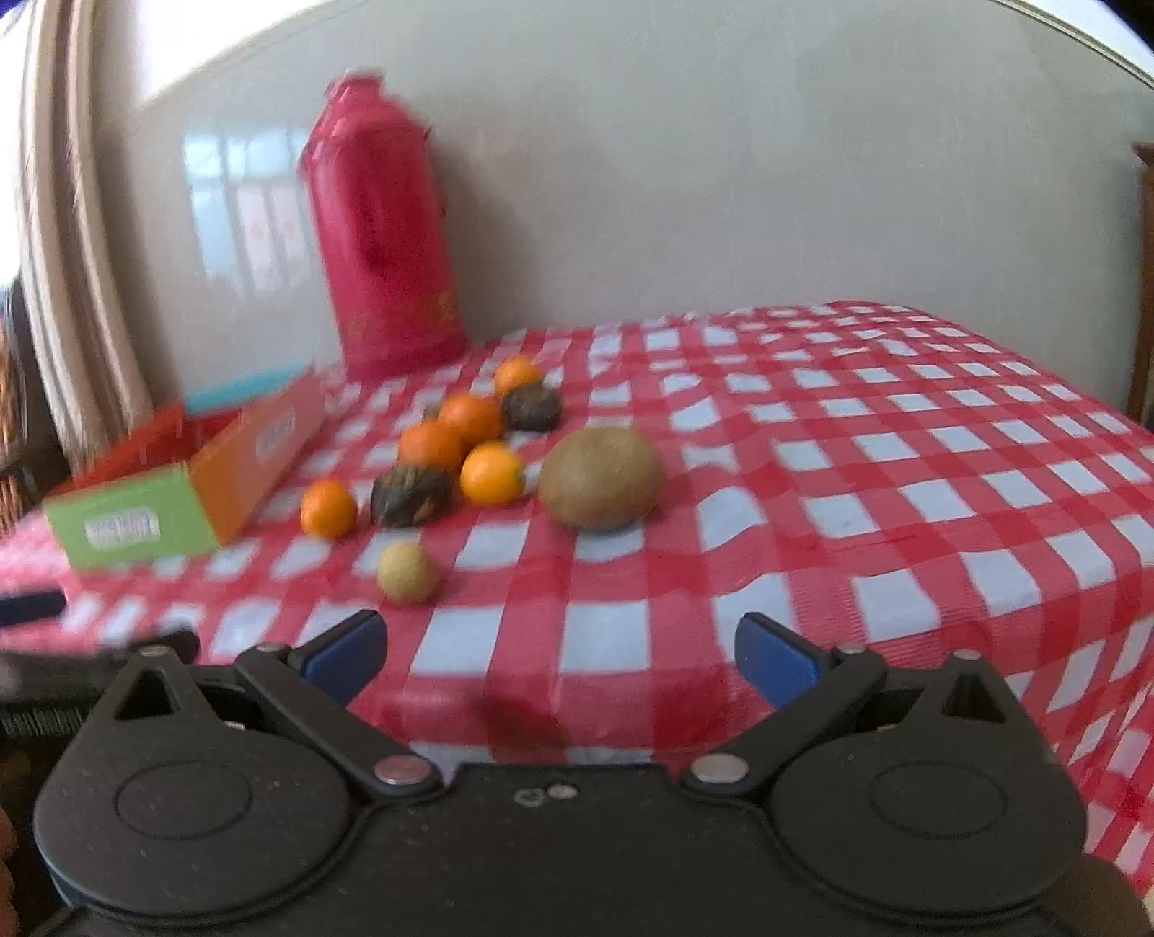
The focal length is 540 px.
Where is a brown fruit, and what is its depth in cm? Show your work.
Location: (603, 476)
Edges: (539, 478), (664, 478)
Span in pixels = 664 − 539 = 125 px
True span ≈ 5.6 cm
Distance = focal length × true span / span in pixels = 540 × 5.6 / 125 = 24.2 cm
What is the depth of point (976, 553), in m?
0.17
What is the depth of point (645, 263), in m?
0.62
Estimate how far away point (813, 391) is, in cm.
35.8
